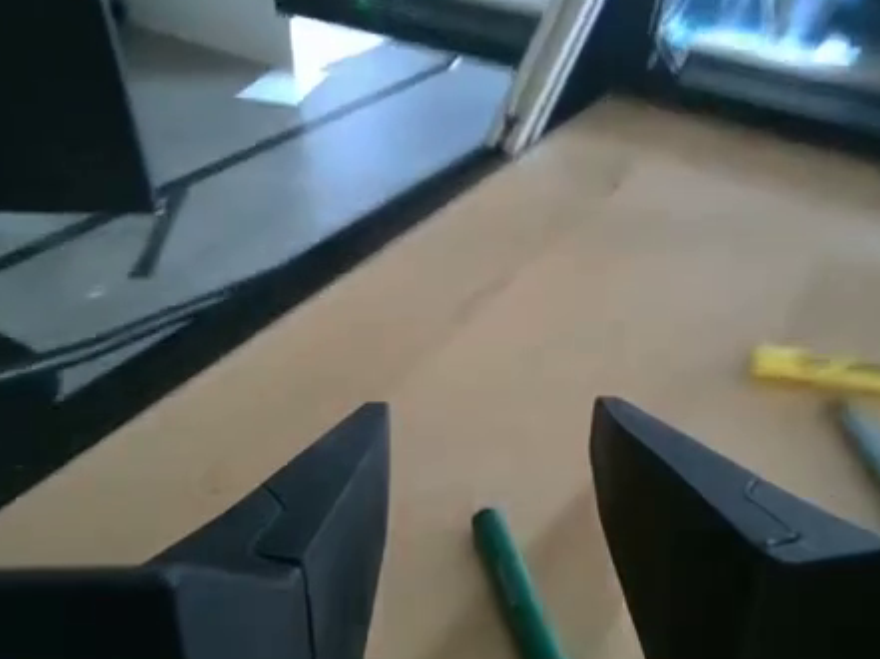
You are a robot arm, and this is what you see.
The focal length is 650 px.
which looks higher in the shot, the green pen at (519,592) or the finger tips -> In the shot, the finger tips appear higher than the green pen at (519,592).
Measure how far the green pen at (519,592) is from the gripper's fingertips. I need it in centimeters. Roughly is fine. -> I estimate 6 centimeters.
